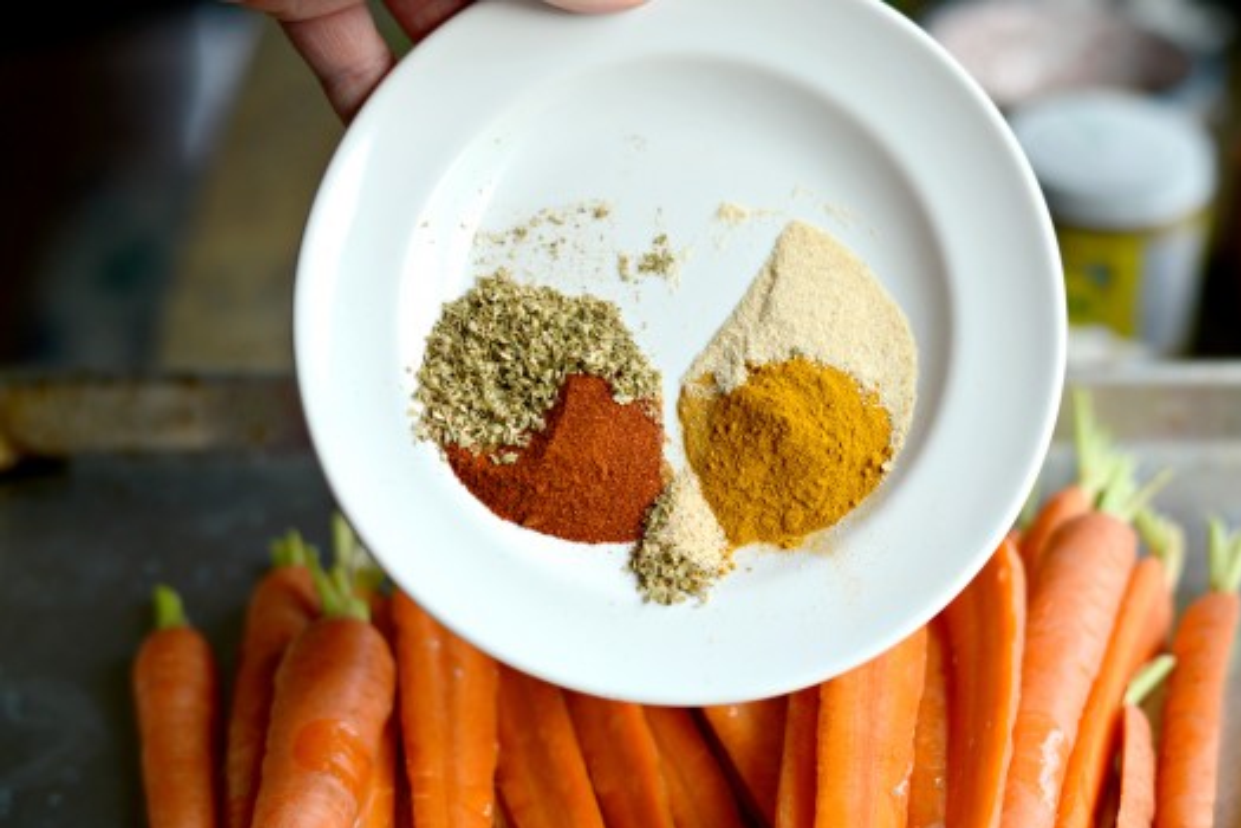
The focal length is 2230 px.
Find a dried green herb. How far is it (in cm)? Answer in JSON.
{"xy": [518, 363], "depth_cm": 55.7}
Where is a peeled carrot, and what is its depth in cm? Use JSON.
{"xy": [254, 689], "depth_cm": 64.3}
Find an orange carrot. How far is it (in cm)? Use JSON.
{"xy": [972, 744], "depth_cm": 58.9}
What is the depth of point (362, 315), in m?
0.55
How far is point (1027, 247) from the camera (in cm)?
55.4
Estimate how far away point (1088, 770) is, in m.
0.61
